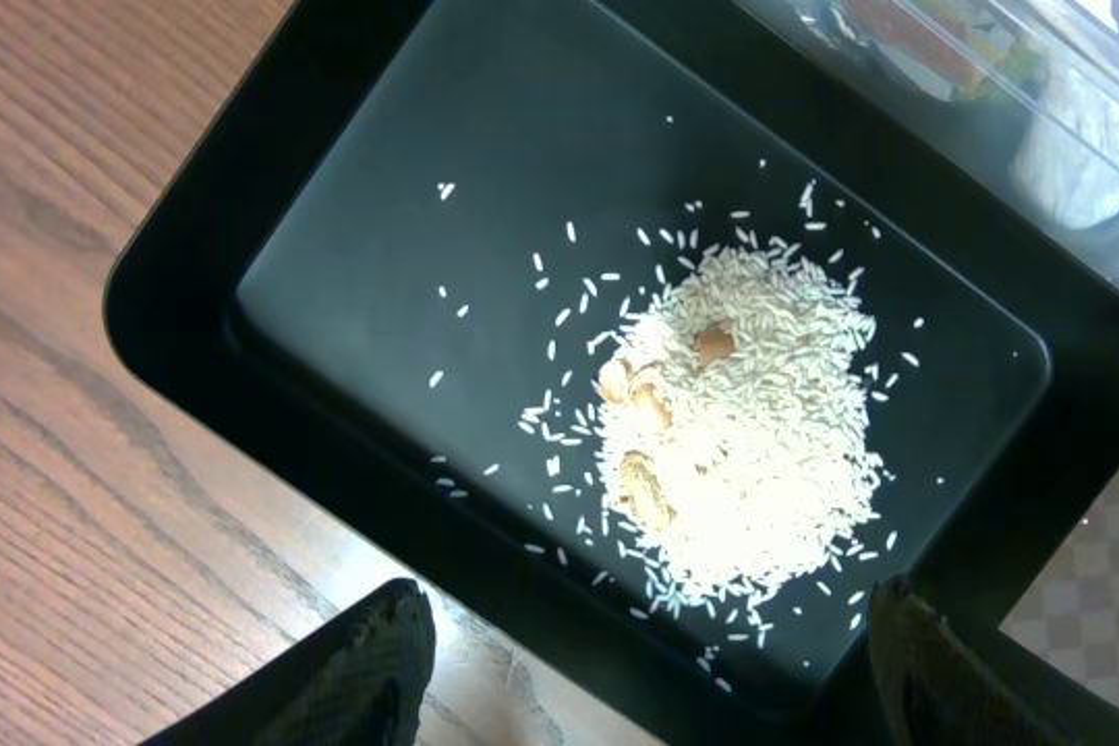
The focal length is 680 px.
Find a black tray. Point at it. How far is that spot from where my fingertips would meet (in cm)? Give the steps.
Where the fingertips would meet: pixel (638, 612), depth ~ 9.5 cm
Black tray: pixel (282, 322), depth ~ 22.7 cm
Ahead = object depth - fingertip depth = 22.7 - 9.5 = 13.2 cm
Right of the fingertips ~ -12.2 cm
Down from the fingertips ~ -5.1 cm
Distance = sqrt(ahead**2 + right**2 + down**2) = sqrt(13.2**2 + (-12.2)**2 + (-5.1)**2) = 18.7 cm
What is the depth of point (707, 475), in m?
0.23
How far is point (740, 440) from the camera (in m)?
0.23
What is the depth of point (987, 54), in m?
0.16
